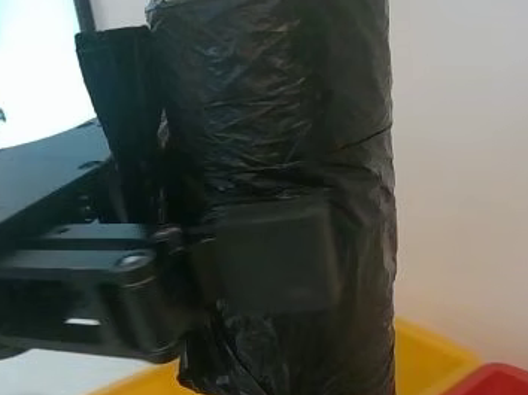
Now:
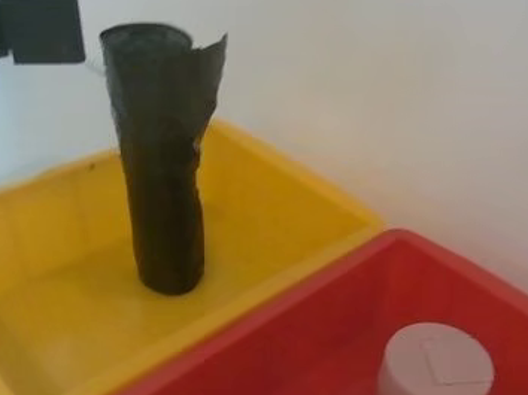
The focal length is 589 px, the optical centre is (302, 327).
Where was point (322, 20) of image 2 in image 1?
[405, 200]
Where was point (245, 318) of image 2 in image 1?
out of view
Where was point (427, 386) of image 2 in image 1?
out of view
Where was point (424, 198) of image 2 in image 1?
[511, 332]
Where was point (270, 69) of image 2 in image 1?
hidden
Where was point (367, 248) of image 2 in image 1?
[468, 379]
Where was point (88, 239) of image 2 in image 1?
hidden
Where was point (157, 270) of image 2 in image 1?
out of view
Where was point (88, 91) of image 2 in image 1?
hidden
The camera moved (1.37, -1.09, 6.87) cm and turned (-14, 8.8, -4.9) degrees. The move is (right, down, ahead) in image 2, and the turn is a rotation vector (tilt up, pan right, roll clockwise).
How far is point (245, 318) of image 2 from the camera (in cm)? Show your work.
In image 1: out of view, so can't triangulate
Depth ≈ 30.5 cm
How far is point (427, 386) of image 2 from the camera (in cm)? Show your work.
In image 1: out of view, so can't triangulate
Depth ≈ 26.1 cm
